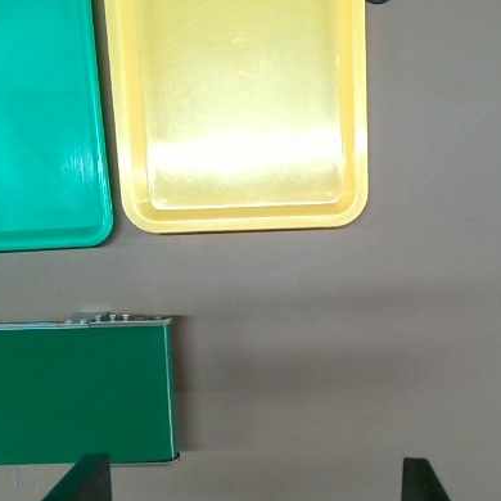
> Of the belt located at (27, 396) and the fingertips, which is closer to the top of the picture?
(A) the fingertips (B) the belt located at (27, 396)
(B) the belt located at (27, 396)
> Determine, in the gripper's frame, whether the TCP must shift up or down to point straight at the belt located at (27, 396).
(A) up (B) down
(B) down
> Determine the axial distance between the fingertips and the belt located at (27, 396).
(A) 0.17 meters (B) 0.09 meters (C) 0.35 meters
(C) 0.35 meters
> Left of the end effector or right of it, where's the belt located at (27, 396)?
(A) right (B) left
(B) left
